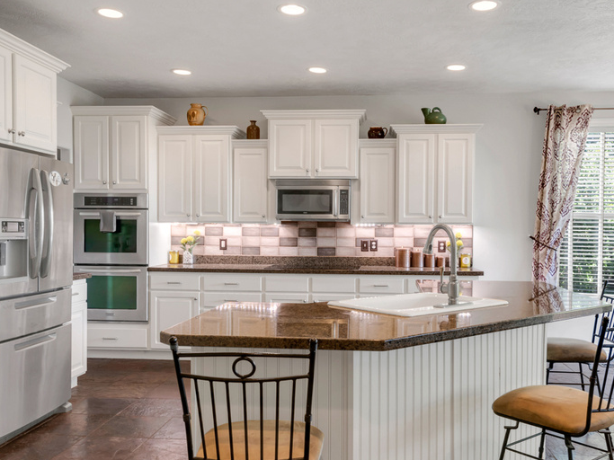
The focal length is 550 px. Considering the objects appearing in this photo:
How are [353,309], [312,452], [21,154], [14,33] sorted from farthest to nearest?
1. [14,33]
2. [21,154]
3. [353,309]
4. [312,452]

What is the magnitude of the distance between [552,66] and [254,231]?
3251 millimetres

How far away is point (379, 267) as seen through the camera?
18.3 feet

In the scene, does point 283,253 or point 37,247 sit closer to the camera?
point 37,247

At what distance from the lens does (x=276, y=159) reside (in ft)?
17.8

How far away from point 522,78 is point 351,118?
1612 mm

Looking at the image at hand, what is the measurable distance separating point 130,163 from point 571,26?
4.02m

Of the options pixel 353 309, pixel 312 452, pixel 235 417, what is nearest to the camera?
pixel 312 452

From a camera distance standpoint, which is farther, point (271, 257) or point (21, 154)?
point (271, 257)

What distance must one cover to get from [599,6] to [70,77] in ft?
14.5

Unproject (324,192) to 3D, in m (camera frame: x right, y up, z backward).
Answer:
(0.18, 0.37, -5.41)

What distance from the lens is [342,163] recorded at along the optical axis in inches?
210

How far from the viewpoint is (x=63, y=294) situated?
3.73m

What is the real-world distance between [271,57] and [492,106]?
2503 mm

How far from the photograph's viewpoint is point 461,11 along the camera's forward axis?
336 cm

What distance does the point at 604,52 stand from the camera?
4139 mm

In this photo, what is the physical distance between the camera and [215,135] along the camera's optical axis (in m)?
5.57

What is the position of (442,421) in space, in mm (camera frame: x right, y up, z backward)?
(582, -821, -2318)

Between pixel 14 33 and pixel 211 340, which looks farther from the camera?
pixel 14 33

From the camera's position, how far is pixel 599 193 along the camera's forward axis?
5.47 meters

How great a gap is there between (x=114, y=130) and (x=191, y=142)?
0.73 meters

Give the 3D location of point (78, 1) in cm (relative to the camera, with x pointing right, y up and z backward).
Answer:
(-136, 137, -336)

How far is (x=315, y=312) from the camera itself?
8.02 feet
